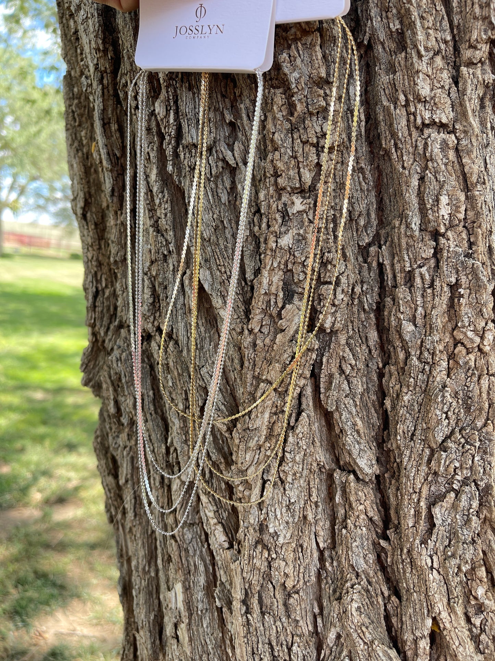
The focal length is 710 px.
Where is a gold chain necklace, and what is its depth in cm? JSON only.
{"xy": [308, 281], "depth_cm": 29.2}
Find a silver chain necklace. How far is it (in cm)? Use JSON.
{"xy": [139, 301], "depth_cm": 33.3}
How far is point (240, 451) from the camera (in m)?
0.31
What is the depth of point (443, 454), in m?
0.29
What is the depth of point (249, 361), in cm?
30.2
